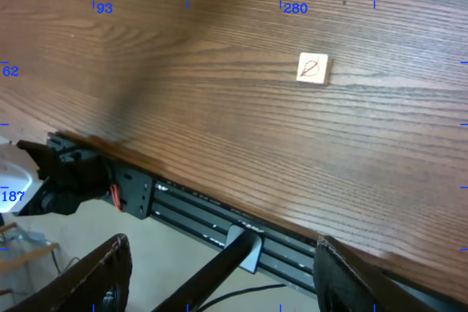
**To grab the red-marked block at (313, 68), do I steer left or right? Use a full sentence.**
For alignment with the red-marked block at (313, 68), the direction of travel is right.

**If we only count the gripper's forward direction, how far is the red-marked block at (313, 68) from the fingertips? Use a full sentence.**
The along-axis distance from the fingertips to the red-marked block at (313, 68) works out to 26.6 cm.

